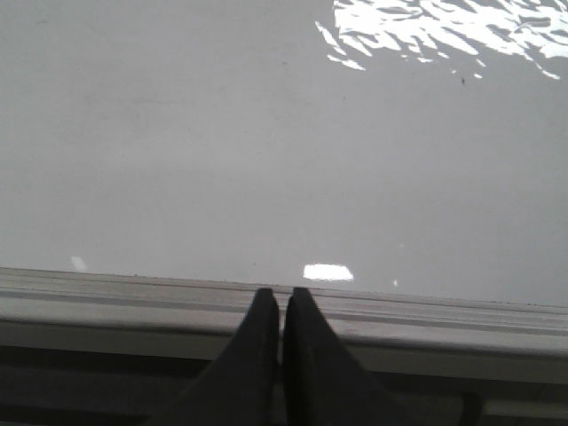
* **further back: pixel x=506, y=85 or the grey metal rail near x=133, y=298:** pixel x=506, y=85
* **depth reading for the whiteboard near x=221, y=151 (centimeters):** 19
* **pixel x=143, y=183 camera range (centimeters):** 19
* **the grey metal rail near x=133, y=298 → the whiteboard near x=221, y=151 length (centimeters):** 7
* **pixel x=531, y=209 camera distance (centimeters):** 19
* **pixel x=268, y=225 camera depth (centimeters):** 19
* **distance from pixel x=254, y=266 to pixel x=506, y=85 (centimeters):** 14
